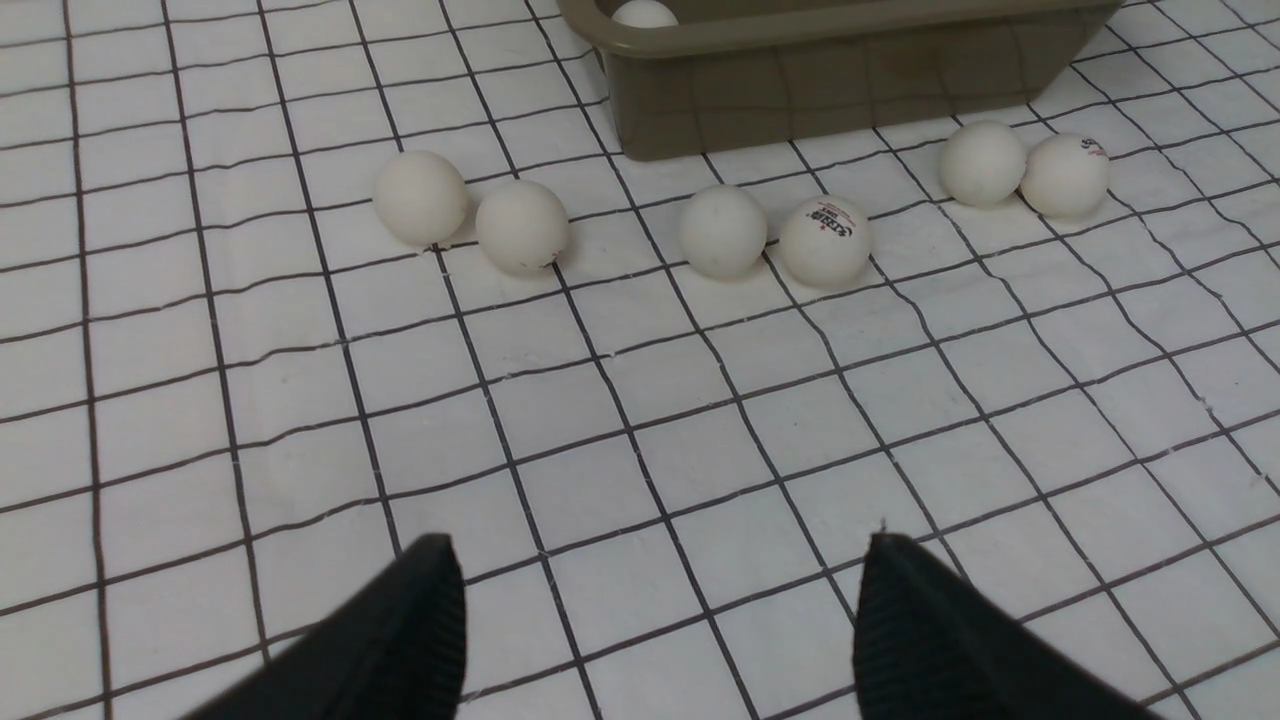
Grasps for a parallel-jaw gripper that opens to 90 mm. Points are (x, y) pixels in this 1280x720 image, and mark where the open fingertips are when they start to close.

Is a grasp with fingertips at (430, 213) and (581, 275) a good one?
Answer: No

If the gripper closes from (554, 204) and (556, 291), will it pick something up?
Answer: Yes

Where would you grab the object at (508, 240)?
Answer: [[502, 303], [566, 200]]

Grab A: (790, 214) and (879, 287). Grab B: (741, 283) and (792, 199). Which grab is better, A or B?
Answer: A

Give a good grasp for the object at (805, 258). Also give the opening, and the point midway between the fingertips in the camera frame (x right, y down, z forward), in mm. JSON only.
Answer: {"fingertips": [[785, 201], [808, 318]], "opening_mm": 73, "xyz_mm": [71, -54, 419]}

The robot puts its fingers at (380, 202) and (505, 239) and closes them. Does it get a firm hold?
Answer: No

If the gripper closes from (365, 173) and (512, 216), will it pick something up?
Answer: No

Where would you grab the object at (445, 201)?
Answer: [[396, 256], [473, 189]]

